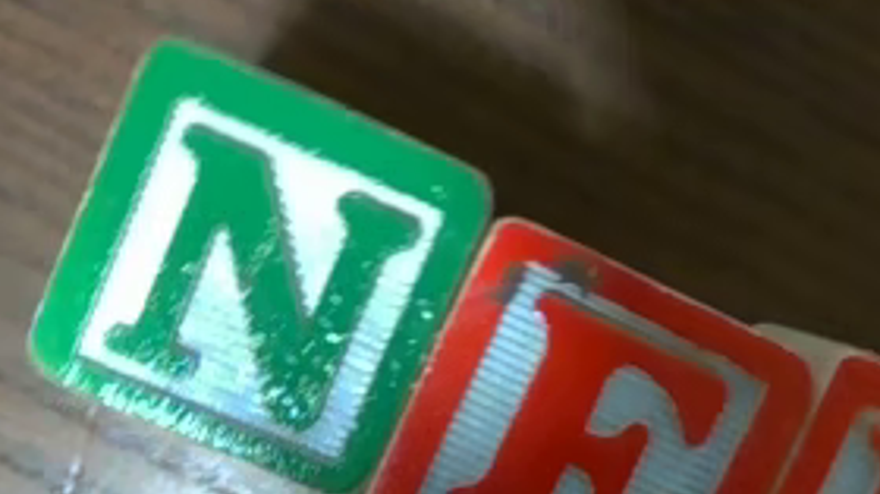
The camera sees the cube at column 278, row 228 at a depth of 3.2 inches.
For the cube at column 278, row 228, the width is 1.1 inches.
